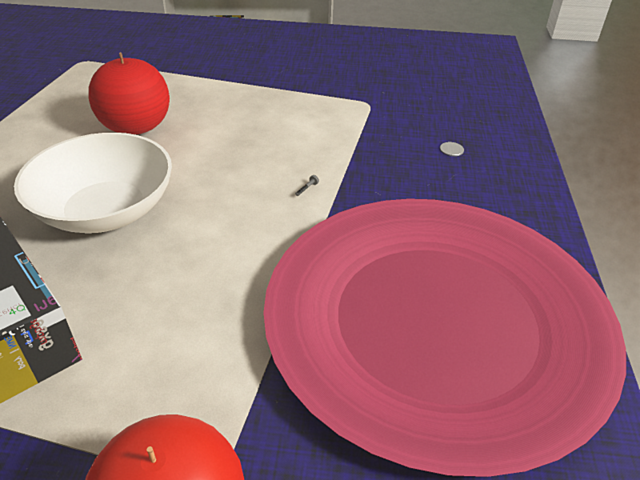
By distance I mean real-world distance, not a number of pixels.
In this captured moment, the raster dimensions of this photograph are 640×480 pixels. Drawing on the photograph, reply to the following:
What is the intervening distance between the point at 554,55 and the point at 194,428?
234.7 cm

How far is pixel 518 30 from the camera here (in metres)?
2.45

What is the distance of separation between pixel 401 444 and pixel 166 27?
27.08 inches

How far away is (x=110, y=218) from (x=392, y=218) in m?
0.23

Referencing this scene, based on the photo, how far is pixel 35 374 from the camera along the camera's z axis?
0.38 metres

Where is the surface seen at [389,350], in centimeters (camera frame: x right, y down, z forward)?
(4.8, 7.6, 40.5)

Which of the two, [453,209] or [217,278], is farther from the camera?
[453,209]

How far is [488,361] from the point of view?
40.0cm

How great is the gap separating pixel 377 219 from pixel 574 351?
0.18m

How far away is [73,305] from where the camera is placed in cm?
43.5

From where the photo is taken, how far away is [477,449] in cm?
34.2

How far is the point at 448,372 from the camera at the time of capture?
393mm

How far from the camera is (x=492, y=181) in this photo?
0.57 metres

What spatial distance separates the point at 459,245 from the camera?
1.585 ft

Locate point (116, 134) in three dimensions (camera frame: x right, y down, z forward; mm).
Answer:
(-187, -97, 539)

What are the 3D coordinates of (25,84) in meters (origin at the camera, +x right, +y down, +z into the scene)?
(-0.347, -0.183, 0.690)

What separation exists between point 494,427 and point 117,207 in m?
0.35

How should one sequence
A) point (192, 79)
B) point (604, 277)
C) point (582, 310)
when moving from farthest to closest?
1. point (604, 277)
2. point (192, 79)
3. point (582, 310)

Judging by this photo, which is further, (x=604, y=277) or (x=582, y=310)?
(x=604, y=277)

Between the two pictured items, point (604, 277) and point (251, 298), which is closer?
point (251, 298)

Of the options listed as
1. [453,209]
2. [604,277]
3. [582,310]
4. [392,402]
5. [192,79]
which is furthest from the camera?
[604,277]

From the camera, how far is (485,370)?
15.52 inches

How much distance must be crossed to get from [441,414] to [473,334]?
0.07m
